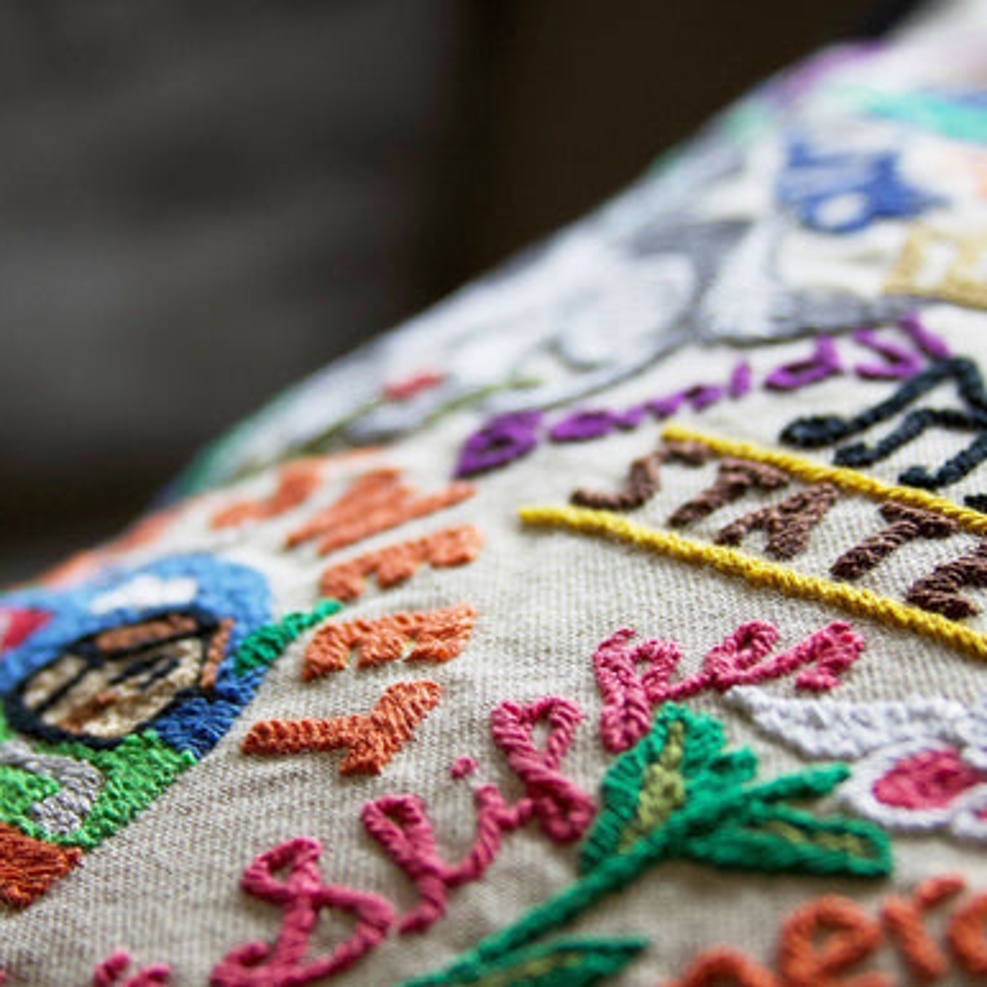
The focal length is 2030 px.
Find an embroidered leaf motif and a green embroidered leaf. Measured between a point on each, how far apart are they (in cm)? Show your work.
Embroidered leaf motif: at (722, 809), depth ≈ 20.6 cm
Green embroidered leaf: at (796, 845), depth ≈ 20.1 cm
Offset in the image plane ≈ 0.7 cm
Depth offset = 20.6 - 20.1 = 0.5 cm
Total distance = sqrt(offset in the image plane^2 + depth offset^2) = sqrt(0.7^2 + 0.5^2) = 0.9 cm
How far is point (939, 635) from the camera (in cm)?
21.9
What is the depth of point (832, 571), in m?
0.231
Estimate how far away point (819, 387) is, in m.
0.267
